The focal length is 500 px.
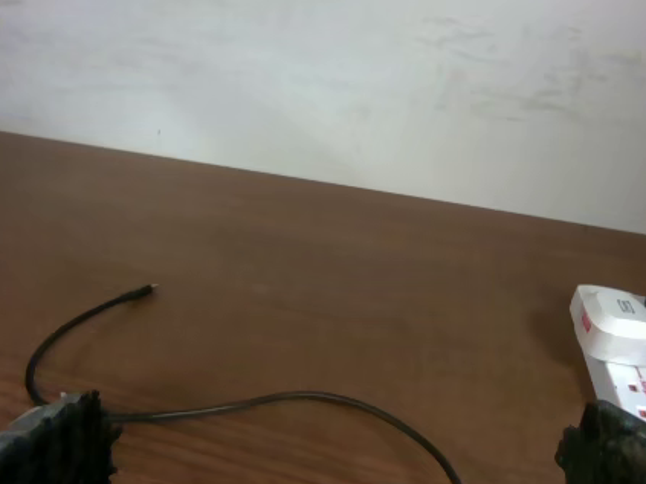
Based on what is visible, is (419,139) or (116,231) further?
(419,139)

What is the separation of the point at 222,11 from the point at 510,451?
0.531 meters

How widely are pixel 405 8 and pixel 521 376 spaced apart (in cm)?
39.4

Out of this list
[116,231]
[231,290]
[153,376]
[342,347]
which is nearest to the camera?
[153,376]

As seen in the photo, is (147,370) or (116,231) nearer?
(147,370)

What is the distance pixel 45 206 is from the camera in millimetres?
529

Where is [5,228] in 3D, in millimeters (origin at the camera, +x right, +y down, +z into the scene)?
(-304, -13, 485)

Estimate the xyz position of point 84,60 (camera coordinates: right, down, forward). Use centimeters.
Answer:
(-30.2, -23.1, 63.8)

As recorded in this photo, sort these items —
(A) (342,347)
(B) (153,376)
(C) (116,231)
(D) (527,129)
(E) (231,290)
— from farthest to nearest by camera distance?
(D) (527,129)
(C) (116,231)
(E) (231,290)
(A) (342,347)
(B) (153,376)

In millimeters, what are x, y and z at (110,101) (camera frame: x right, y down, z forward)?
(-276, -184, 656)

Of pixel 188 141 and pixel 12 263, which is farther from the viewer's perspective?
pixel 188 141

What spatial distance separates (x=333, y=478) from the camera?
0.898 feet

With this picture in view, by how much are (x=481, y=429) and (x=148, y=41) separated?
22.19 inches

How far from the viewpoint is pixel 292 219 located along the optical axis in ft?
1.792

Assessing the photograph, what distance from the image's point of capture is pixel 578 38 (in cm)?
50.3

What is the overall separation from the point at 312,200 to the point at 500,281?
0.776 ft

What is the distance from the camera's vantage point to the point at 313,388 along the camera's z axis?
13.02 inches

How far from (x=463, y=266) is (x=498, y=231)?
0.339 ft

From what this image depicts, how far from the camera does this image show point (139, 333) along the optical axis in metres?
0.367

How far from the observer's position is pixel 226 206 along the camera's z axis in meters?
0.561

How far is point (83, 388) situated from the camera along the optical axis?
31.9cm

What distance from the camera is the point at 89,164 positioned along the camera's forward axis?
63.6cm

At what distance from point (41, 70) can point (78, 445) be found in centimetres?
70.4
